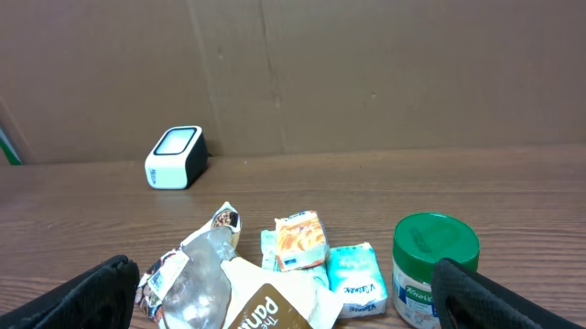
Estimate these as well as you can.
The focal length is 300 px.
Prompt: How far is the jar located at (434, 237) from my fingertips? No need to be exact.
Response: Looks like 192 mm.

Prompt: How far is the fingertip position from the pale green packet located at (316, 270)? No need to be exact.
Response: The fingertips are 212 mm from the pale green packet located at (316, 270).

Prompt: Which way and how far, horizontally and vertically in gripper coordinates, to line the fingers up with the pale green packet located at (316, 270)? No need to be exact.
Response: In the gripper's own frame, pointing the fingers straight at the pale green packet located at (316, 270) calls for a shift of 25 mm right and 147 mm down.

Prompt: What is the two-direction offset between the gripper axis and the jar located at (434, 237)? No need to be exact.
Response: The alignment correction needed for the jar located at (434, 237) in the end effector's frame is 118 mm right and 85 mm down.

